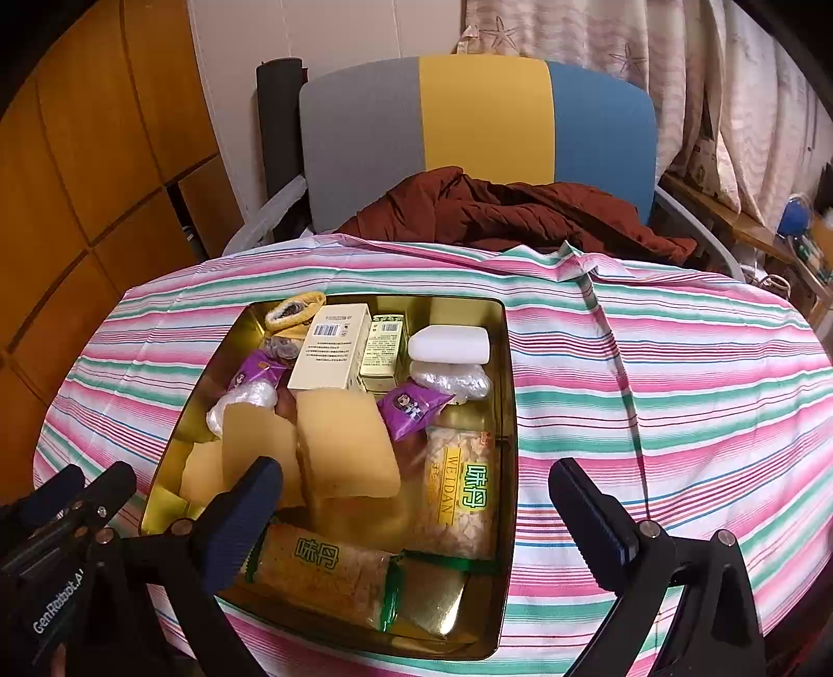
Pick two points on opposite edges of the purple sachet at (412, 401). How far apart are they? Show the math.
Actual size ~ 3.8 cm
Endpoints: (402, 384), (427, 425)
Apparent size = sqrt((427 - 402)**2 + (425 - 384)**2) = 48 px
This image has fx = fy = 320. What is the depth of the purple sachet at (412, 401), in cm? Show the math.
Depth = focal length * actual size / apparent size = 320 * 3.8 / 48 = 25.3 cm
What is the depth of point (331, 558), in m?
0.173
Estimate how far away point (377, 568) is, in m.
0.169
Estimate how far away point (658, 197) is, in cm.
69.9
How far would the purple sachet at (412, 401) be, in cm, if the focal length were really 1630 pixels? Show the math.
Depth = focal length * actual size / apparent size = 1630 * 3.8 / 48 = 129.0 cm
